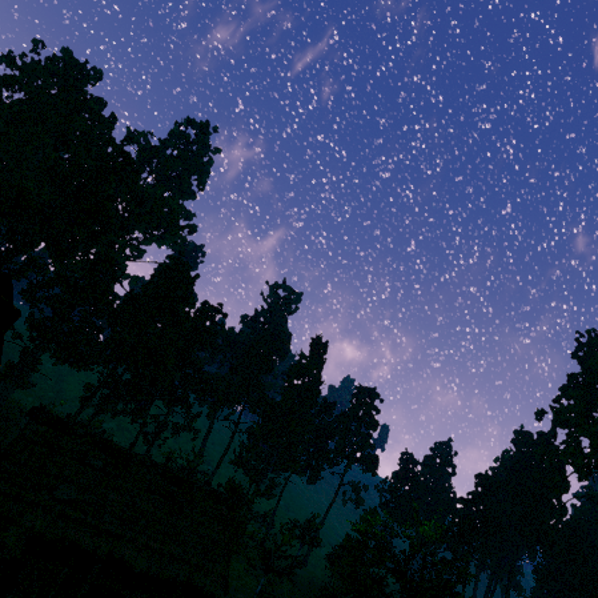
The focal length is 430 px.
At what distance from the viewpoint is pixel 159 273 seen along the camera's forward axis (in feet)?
177

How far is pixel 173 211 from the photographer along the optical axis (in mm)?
62665

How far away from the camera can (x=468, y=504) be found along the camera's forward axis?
62.3m

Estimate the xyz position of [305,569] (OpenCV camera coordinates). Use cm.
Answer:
(104, 4052, 6100)

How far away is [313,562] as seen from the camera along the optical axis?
224ft

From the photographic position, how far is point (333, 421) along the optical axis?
6985 centimetres

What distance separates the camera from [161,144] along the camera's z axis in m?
75.2

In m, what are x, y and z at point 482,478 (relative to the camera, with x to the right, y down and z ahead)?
(32.02, 31.36, 69.16)

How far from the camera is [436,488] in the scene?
239ft

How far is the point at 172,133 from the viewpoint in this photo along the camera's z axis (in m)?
79.5

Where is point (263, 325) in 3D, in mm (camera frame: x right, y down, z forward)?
(-6271, 5083, 78485)

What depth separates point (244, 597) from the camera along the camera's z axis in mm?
43057

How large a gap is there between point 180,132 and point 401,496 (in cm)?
7441

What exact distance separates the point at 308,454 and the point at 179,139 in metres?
58.8
